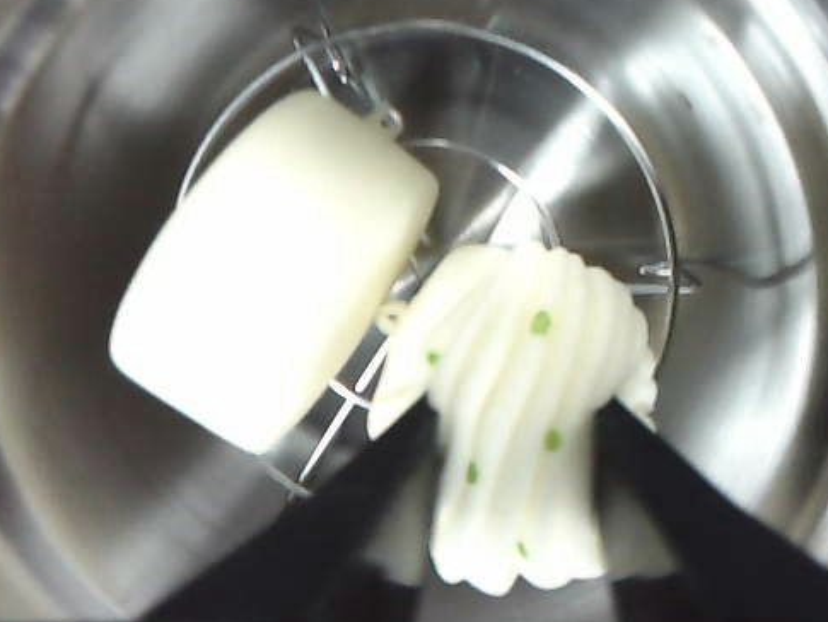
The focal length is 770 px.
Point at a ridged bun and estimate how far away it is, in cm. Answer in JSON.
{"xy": [524, 407], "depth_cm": 10.9}
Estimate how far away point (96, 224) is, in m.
0.141
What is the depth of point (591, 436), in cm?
11.3
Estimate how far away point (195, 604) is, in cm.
7.0
